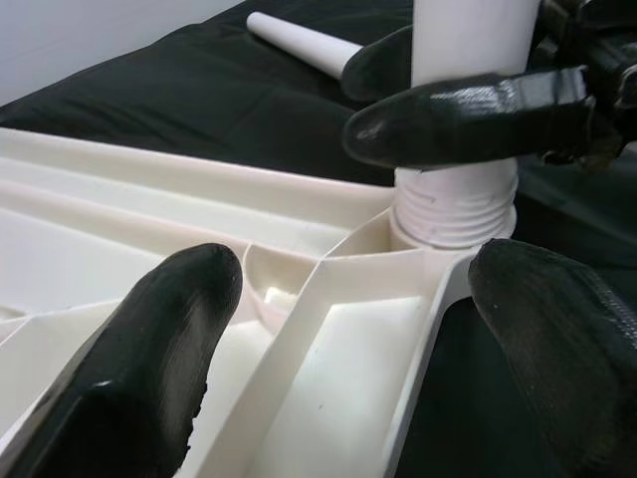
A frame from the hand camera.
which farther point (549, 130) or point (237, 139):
point (237, 139)
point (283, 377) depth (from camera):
16.6cm
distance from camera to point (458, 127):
11.7cm
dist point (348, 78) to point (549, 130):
12.7cm
